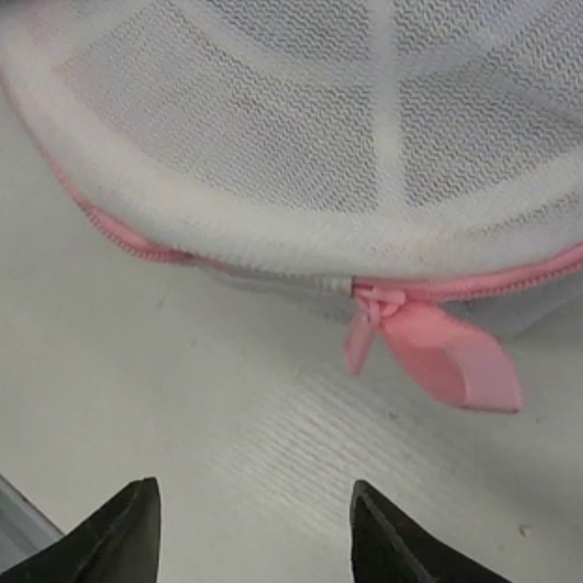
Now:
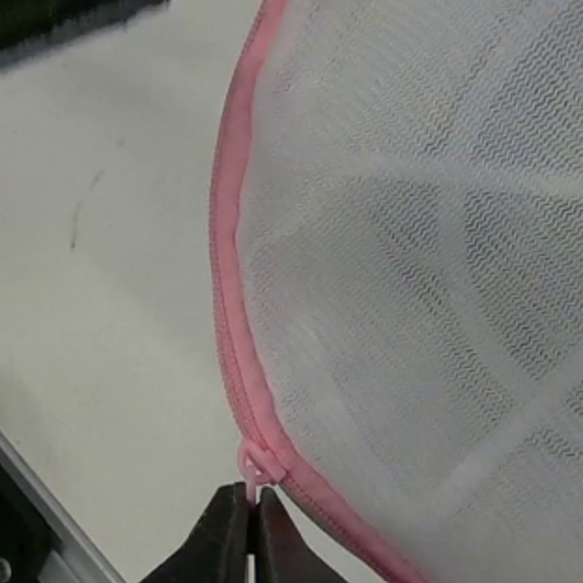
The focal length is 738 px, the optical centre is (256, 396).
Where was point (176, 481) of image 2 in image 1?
[69, 378]
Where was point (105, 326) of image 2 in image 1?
out of view
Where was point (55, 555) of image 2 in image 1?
out of view
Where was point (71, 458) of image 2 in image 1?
out of view
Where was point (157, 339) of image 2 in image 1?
[48, 245]
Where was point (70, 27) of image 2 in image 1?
moved
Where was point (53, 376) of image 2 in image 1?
out of view
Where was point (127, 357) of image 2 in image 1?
[20, 269]
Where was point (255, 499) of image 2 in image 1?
on the gripper
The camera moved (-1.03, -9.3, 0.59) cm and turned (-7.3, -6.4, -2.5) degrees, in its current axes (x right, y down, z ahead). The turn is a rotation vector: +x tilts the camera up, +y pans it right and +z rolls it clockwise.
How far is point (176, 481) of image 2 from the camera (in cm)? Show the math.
In image 1: (69, 378)
Lens distortion: small
Corrected for the turn = (69, 378) rotated by (7.3, 6.4, 2.5) degrees = (156, 278)
Disparity in y = 278 − 481 = -203 px
Pixels from centre = 278 − 396 = -118 px
Depth = (focal length × move down − pixels from centre × move ahead) ÷ disparity = (738 × (-9.3) − (-118) × 0.59) ÷ (-203) = (-6863.4 − (-69.62)) ÷ (-203) = -6793.78 ÷ (-203) = 33.5 cm
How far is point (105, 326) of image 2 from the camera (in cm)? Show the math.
In image 1: out of view, so can't triangulate
Estimated depth ≈ 35.9 cm
